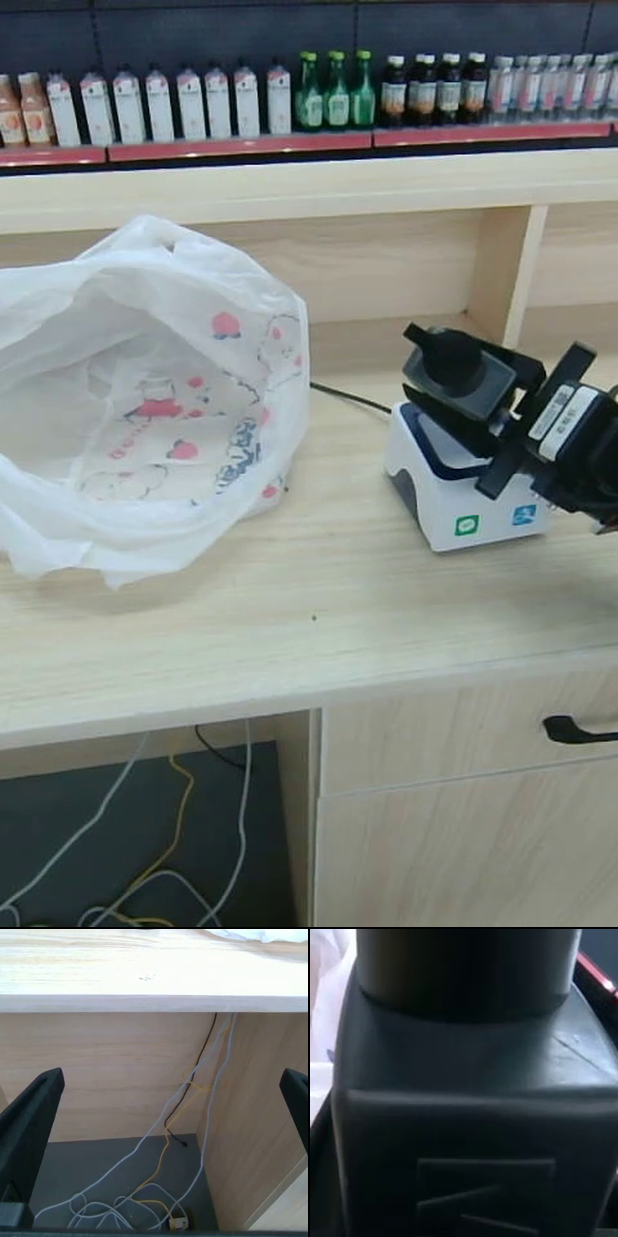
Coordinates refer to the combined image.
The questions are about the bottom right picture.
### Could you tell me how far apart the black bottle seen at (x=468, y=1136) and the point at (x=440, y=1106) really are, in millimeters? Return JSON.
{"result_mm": 5}

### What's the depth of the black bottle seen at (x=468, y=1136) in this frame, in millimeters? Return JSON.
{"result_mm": 56}

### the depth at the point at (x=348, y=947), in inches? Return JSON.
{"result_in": 13.8}

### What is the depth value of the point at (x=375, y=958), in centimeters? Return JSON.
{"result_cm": 6.6}

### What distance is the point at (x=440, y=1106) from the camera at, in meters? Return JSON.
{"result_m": 0.055}

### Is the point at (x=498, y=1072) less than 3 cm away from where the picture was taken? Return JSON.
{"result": false}

